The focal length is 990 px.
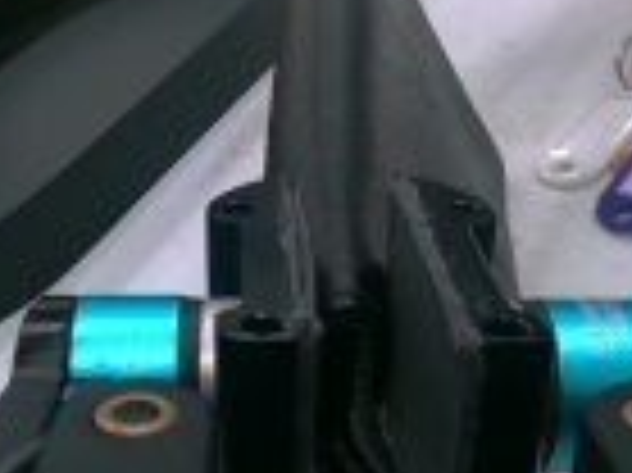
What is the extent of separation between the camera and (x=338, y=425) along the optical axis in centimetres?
10.5

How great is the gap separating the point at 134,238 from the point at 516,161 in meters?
0.120

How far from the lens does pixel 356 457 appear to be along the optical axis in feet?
0.348

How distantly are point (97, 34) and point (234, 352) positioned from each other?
38.7 centimetres

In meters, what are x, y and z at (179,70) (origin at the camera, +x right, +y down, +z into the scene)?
(-0.047, -0.056, 0.335)

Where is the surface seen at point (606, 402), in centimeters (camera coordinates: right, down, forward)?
(2.2, 1.3, 7.8)

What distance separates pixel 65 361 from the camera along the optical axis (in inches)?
3.51

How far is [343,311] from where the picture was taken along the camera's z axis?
0.347 feet

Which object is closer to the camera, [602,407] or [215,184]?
[602,407]

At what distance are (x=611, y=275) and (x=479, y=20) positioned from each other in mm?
154

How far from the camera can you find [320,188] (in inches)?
5.16

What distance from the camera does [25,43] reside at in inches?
17.80

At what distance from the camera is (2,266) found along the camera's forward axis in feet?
0.934

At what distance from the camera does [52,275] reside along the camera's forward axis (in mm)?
299

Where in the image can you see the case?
(375, 52)

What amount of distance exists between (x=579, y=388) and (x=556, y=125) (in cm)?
23.6
